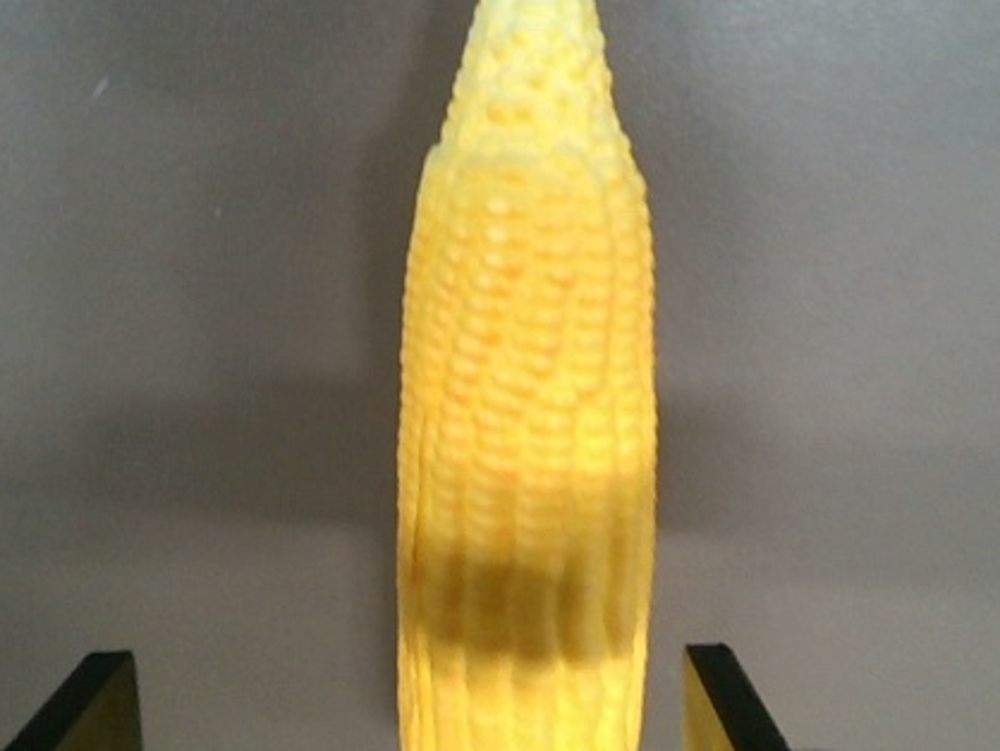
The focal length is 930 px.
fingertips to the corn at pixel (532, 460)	0.04 m
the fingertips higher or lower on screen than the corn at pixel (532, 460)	lower
